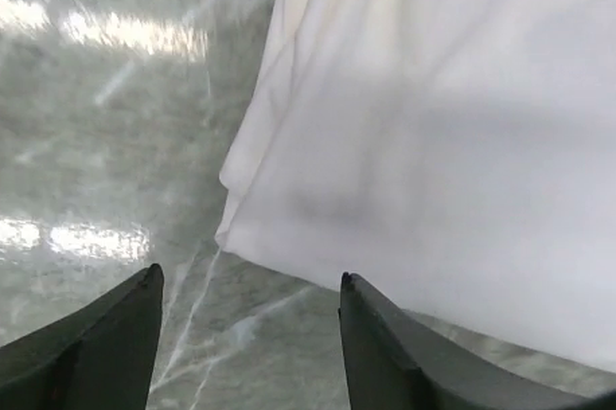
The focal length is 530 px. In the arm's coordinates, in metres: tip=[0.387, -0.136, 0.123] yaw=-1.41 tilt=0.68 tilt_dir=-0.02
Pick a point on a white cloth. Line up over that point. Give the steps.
White cloth: pixel (471, 135)
Spot straight below the gripper: (231, 217)
Offset right in the image: about 0.102 m
Offset up in the image: about 0.038 m
Image right, in the arm's axes = (cos(yaw), sin(yaw)) = (cos(-1.41), sin(-1.41)) = (0.160, -0.987)
Image up, in the arm's axes = (-sin(yaw), cos(yaw)) = (0.987, 0.160)
Move = offset right * image right + offset up * image up = 0.102 * (0.160, -0.987) + 0.038 * (0.987, 0.160) = (0.054, -0.095) m
Target = tip + move = (0.387, -0.136) + (0.054, -0.095) = (0.441, -0.231) m
Distance to move = sqrt(0.054^2 + (-0.095)^2) = 0.109 m
Lined up before moving (within 0.02 m)? 0.109 >= 0.02, so no
